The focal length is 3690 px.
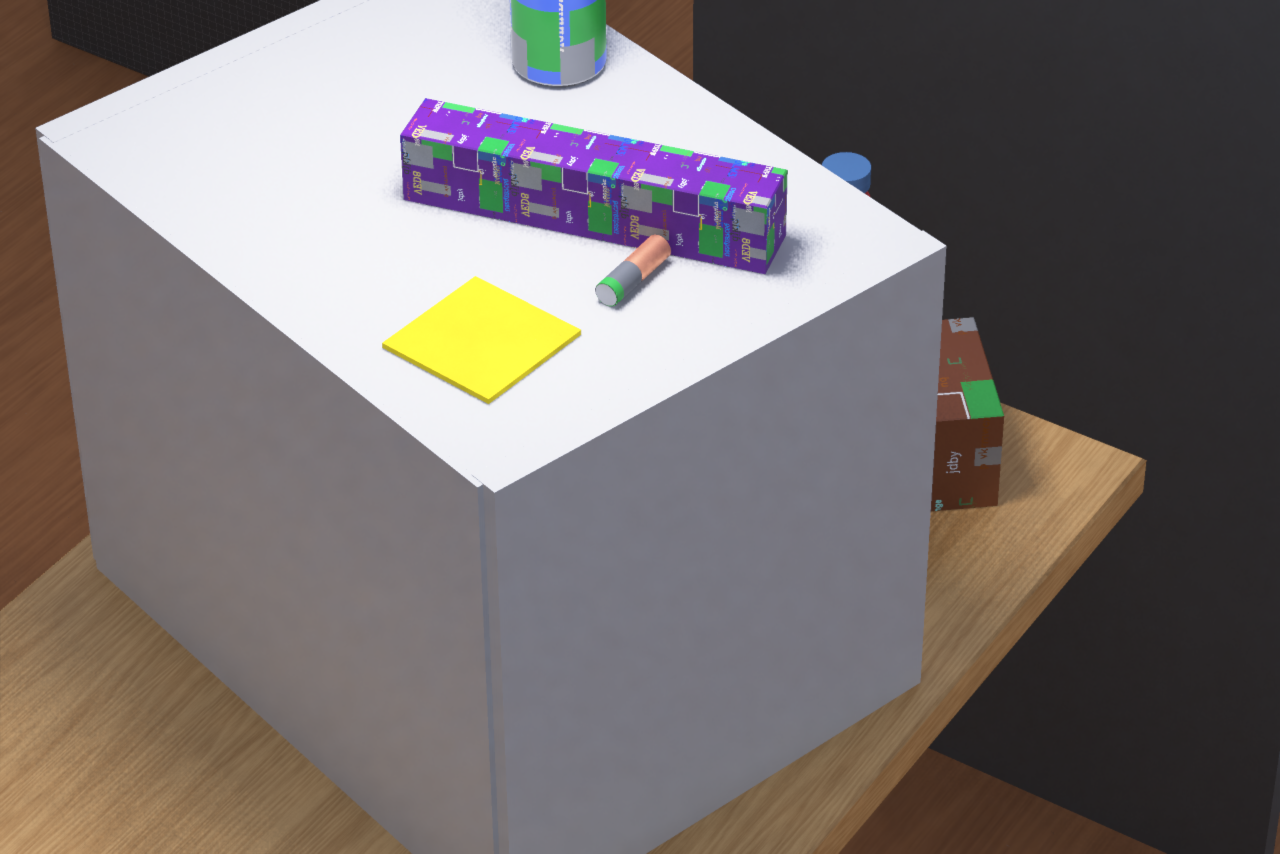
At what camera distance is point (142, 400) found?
206.3 centimetres

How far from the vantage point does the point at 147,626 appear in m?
2.183

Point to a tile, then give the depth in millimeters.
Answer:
[481,339], 1876 millimeters

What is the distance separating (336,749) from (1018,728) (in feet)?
3.282

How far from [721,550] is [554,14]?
31.4 cm

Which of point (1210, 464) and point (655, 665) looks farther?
point (1210, 464)

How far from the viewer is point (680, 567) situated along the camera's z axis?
1924 millimetres

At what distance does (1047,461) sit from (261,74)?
1.845ft

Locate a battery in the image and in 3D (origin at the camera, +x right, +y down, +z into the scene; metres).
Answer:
(632, 270), at (-0.004, -0.081, 1.904)

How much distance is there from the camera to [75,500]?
325.9 centimetres

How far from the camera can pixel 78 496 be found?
326.3 centimetres

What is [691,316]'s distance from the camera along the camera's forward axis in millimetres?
1895

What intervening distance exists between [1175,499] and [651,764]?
816 mm

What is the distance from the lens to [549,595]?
1860 mm

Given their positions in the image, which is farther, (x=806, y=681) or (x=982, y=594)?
(x=982, y=594)

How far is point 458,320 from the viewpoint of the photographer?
1.888 m

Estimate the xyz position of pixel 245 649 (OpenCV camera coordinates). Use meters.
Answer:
(-0.224, 0.127, 2.099)

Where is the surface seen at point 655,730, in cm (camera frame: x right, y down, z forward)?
(0.8, 16.3, 198.5)
